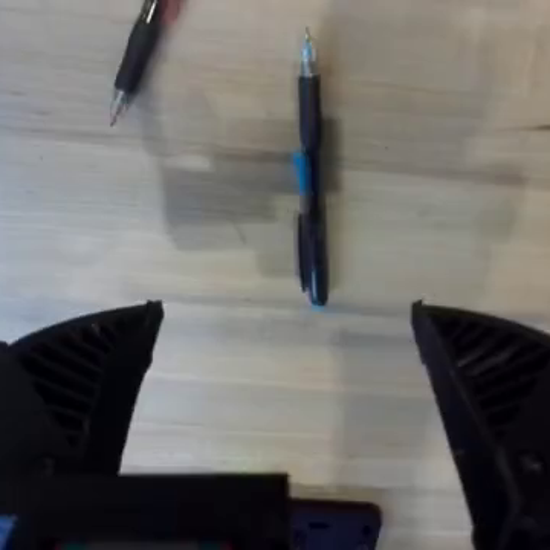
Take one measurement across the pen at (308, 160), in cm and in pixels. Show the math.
Actual span ≈ 14.1 cm
Endpoints: (304, 42), (314, 304)
Apparent span = sqrt((314 - 304)^2 + (304 - 42)^2) = 262 px
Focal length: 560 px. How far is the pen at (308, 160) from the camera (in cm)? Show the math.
Distance = focal length * actual span / apparent span = 560 * 14.1 / 262 = 30.1 cm
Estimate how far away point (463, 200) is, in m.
0.310
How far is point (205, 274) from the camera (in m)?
0.324
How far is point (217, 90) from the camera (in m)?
0.280
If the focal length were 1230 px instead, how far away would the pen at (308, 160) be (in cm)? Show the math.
Distance = focal length * actual span / apparent span = 1230 * 14.1 / 262 = 66.2 cm
